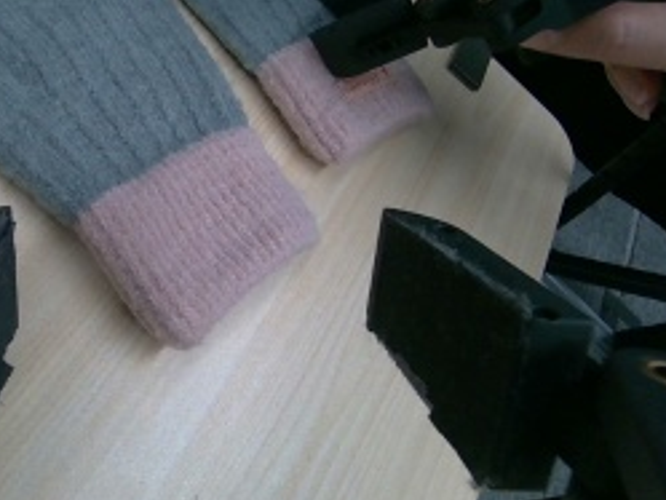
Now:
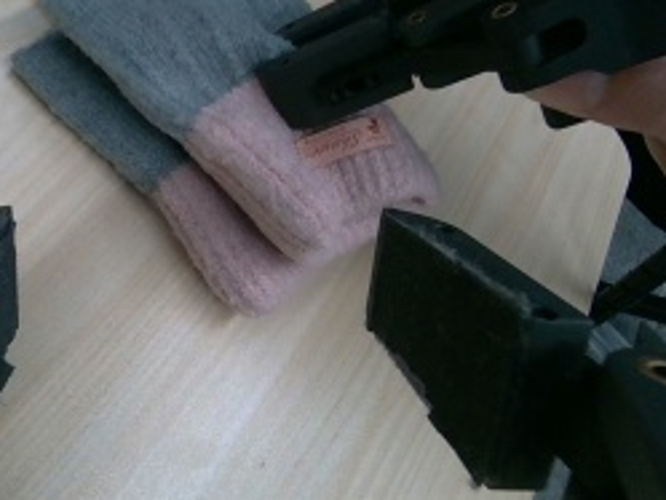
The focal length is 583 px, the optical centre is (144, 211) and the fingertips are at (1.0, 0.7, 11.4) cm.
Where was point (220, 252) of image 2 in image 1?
[144, 285]
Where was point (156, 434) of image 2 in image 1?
[83, 477]
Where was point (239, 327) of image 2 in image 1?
[167, 360]
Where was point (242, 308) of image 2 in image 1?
[169, 341]
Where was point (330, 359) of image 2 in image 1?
[265, 384]
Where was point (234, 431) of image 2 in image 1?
[166, 467]
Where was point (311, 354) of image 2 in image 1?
[245, 380]
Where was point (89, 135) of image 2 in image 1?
[6, 167]
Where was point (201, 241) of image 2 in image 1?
[124, 274]
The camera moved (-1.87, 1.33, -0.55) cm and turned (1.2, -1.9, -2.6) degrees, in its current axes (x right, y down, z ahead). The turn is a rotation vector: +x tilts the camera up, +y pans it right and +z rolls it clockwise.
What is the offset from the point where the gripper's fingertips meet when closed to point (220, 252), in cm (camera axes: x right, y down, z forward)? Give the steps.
In image 1: (144, 285)
Lens distortion: small
Without the rotation = (144, 285) rotated by (-1.2, 1.9, 2.6) degrees = (160, 298)
Shift in x = 160 - 220 = -60 px
Pixels from centre = 160 - 144 = 16 px
Depth = (focal length · move right - pixels from centre · move ahead) / shift = (583 · (-1.87) - 16 · (-0.55)) / (-60) = (-1090.21 - (-8.8)) / (-60) = -1081.41 / (-60) = 18.0 cm
Right of the camera = (x - centre x) · depth / focal length = (220 - 144) · 18.0 / 583 = 2.3 cm
Down from the camera = (y - centre y) · depth / focal length = (252 - 211) · 18.0 / 583 = 1.3 cm
From the fingertips = (right, down, depth) - fingertips = (2.3, 1.3, 18.0) - (1.0, 0.7, 11.4) = (1.3, 0.6, 6.6) cm
If I closed now, would that point be between the fingertips? no
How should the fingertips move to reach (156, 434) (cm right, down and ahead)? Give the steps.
In image 1: (83, 477)
Lens distortion: small
Without the rotation = (83, 477) rotated by (-1.2, 1.9, 2.6) degrees = (90, 488)
Shift in x = 90 - 156 = -66 px
Pixels from centre = 90 - 144 = -54 px
Depth = (focal length · move right - pixels from centre · move ahead) / shift = (583 · (-1.87) - (-54) · (-0.55)) / (-66) = (-1090.21 - 29.7) / (-66) = -1119.91 / (-66) = 17.0 cm
Right of the camera = (x - centre x) · depth / focal length = (156 - 144) · 17.0 / 583 = 0.3 cm
Down from the camera = (y - centre y) · depth / focal length = (434 - 211) · 17.0 / 583 = 6.5 cm
From the fingertips = (right, down, depth) - fingertips = (0.3, 6.5, 17.0) - (1.0, 0.7, 11.4) = (-0.7, 5.8, 5.6) cm
If I closed now, would that point be between the fingertips? no
